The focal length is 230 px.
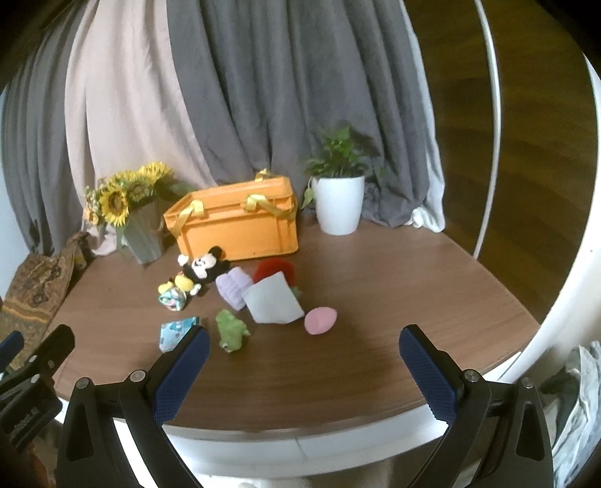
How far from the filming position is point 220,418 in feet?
0.707

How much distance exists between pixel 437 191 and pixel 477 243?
0.608ft

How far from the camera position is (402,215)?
586 mm

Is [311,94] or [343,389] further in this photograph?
[311,94]

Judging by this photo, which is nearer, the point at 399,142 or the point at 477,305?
the point at 477,305

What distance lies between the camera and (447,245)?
516mm

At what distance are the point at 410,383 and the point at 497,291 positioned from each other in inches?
11.90

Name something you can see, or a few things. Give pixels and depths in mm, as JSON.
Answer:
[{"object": "green frog plush", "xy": [229, 329], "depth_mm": 295}, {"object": "lilac towel roll", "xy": [235, 287], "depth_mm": 372}, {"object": "grey vase", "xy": [145, 236], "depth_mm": 504}, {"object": "white potted plant", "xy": [340, 199], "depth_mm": 531}, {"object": "orange crate", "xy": [240, 225], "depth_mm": 471}, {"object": "white cloth", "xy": [272, 302], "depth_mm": 346}]

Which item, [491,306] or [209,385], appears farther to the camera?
[491,306]

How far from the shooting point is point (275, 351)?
304 millimetres

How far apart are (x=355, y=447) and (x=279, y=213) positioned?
17.07 inches

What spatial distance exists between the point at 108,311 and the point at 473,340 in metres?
0.714

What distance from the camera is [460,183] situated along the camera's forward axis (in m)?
0.460

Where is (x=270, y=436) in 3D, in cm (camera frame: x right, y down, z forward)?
(-3.9, 20.9, 21.0)

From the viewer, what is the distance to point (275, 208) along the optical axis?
1.448 feet

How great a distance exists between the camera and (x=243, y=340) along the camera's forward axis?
323 millimetres

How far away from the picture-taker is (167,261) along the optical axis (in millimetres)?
540

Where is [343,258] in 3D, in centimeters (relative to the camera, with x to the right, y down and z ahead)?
(8.4, 0.2, 49.7)
